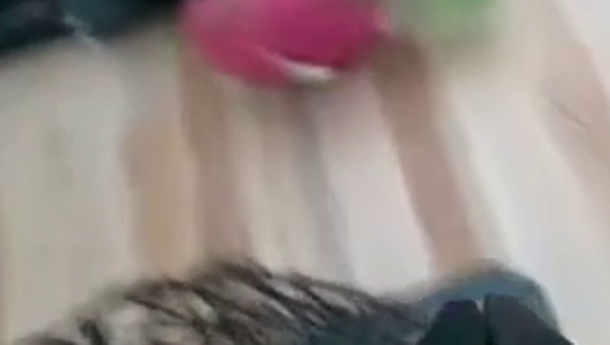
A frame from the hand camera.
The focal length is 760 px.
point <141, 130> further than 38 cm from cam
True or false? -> true
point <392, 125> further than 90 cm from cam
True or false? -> false
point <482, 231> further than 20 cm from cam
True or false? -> true
